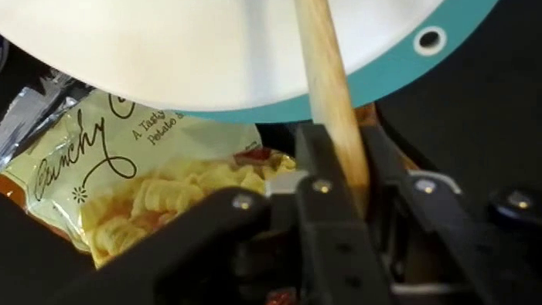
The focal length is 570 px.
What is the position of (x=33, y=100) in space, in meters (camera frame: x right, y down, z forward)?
(-0.186, -0.041, 0.435)

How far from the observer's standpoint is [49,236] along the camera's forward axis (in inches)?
21.36

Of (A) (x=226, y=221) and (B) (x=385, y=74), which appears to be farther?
(B) (x=385, y=74)

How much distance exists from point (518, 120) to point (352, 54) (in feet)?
0.754

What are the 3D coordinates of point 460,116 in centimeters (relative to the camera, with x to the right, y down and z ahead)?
(14.9, -2.9, 45.4)

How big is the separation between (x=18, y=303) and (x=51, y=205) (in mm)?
213

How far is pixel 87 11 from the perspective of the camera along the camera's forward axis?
0.297m

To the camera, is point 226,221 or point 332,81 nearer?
point 226,221

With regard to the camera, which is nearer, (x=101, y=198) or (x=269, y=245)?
(x=269, y=245)

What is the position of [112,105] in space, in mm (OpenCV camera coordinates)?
(-114, -34, 402)

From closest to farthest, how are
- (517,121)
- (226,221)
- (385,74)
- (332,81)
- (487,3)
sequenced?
(226,221), (332,81), (487,3), (385,74), (517,121)

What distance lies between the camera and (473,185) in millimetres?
483

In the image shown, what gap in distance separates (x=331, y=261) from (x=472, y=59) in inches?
14.60

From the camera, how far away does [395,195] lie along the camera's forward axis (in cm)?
13.5

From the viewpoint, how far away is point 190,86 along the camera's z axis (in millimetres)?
294

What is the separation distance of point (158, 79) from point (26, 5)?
0.077 m

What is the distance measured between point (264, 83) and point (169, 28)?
0.068m

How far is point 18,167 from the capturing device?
0.447m

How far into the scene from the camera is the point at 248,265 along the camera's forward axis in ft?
0.396

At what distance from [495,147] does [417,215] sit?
1.233ft

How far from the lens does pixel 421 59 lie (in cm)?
27.8

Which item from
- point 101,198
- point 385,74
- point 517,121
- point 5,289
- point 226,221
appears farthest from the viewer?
point 5,289

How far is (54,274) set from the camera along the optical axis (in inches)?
22.30
